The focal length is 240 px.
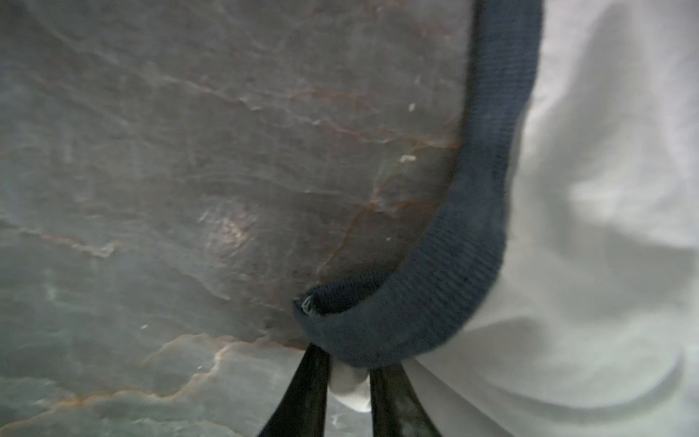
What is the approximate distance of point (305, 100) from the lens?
0.072 metres

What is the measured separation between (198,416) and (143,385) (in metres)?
0.024

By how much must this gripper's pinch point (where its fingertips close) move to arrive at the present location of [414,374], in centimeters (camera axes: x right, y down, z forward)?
(2.9, 1.6, 1.2)

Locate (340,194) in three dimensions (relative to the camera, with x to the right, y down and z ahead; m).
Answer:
(-0.003, -0.006, 0.080)

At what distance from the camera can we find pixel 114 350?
3.52 inches

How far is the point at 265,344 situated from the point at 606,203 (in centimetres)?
12.0

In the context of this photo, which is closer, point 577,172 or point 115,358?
point 577,172

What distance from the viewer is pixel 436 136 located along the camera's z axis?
0.076 metres

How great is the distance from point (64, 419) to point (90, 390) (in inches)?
0.71

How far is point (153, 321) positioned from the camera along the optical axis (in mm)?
88

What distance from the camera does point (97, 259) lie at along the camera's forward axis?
3.14 inches

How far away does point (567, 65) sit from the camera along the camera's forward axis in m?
0.066

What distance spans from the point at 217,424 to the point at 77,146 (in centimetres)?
10.9

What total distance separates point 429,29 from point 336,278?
0.255 feet

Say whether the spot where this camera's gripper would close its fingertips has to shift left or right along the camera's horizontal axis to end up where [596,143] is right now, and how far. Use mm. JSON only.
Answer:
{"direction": "right", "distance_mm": 69}

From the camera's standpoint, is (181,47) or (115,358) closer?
(181,47)

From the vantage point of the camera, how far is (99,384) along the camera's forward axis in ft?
0.304

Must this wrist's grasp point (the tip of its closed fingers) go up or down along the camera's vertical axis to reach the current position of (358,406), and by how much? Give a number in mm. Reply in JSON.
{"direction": "down", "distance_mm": 20}

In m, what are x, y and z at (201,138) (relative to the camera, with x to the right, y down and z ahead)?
(-0.043, -0.021, 0.072)

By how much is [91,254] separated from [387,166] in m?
0.100

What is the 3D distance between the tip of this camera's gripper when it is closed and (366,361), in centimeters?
1.7

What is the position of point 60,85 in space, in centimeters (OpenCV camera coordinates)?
(-7.8, -3.2, 6.6)

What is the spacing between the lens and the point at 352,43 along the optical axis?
6.8 centimetres

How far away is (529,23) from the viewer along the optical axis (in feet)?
0.217
